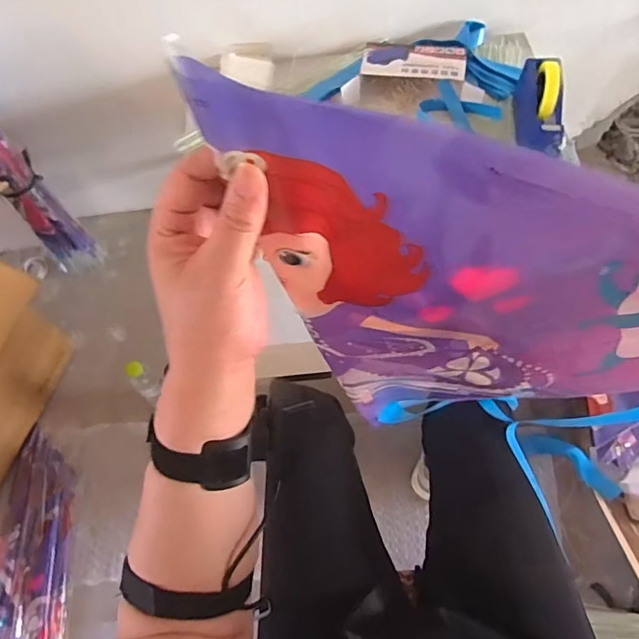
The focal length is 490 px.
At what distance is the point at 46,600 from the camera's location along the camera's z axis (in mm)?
1044

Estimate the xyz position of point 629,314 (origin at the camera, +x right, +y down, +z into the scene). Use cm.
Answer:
(23.2, -0.3, 37.1)

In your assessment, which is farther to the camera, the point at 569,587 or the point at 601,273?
the point at 569,587

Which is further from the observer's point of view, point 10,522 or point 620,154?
point 620,154

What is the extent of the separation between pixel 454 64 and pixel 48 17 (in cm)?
86.5

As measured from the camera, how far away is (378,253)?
0.996 ft

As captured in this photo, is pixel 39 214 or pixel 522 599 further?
pixel 39 214

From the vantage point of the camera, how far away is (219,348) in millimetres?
263

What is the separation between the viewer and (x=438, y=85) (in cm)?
103.0

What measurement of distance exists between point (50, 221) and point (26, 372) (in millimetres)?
392

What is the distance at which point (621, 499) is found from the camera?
1.04 metres

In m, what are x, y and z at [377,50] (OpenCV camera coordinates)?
(0.120, -0.555, 1.022)

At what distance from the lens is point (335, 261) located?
0.30 m

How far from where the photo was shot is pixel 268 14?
3.866ft

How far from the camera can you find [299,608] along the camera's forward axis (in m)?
0.58

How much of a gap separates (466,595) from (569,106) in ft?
4.20

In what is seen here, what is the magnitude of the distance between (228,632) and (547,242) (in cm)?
33.3

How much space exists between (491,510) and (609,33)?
1154 mm

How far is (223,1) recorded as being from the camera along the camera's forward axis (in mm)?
1145

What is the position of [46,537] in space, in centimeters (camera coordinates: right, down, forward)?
(-60.2, 48.2, 108.5)

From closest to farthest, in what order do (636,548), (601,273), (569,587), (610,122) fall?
1. (601,273)
2. (569,587)
3. (636,548)
4. (610,122)

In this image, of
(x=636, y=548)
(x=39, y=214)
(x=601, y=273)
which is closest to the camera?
(x=601, y=273)

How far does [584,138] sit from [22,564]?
1.81 metres
